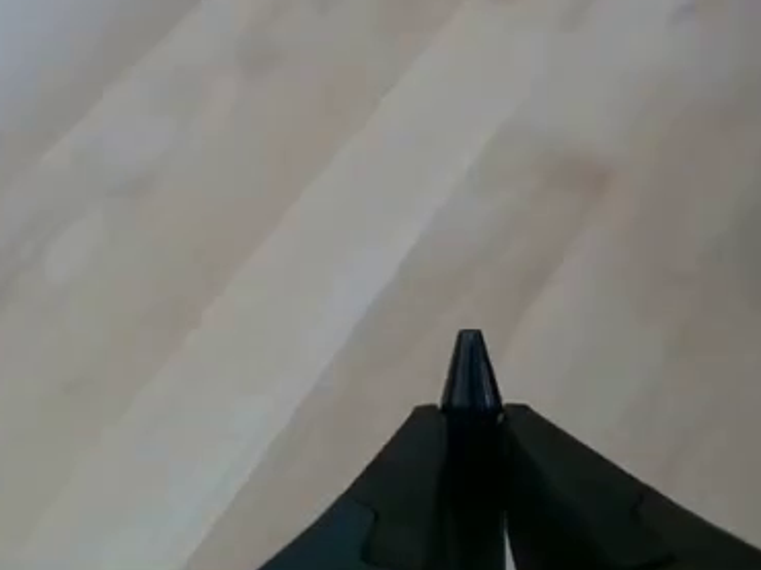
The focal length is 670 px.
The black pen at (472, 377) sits 1.0 cm from the gripper's fingertips.
